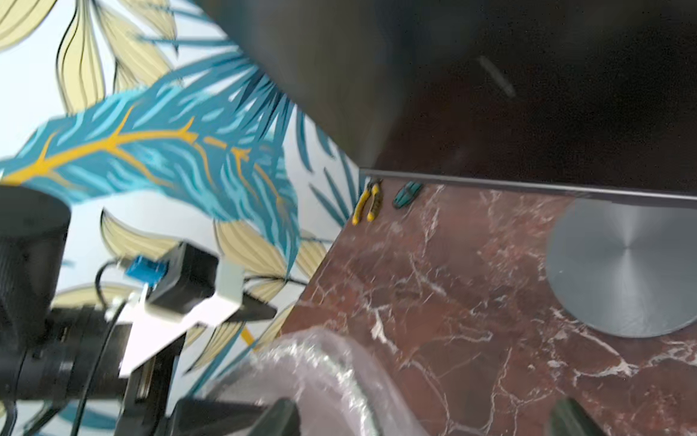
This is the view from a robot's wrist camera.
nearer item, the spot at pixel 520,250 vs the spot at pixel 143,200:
the spot at pixel 520,250
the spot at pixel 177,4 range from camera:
68.2 cm
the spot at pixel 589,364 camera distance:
41.0 cm
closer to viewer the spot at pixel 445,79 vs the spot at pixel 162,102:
the spot at pixel 445,79
